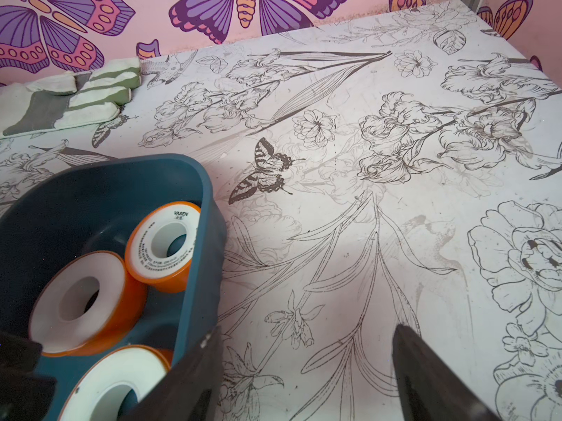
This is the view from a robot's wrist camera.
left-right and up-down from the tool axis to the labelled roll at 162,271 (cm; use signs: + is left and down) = (11.5, 3.7)
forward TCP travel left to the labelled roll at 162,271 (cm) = 8.1
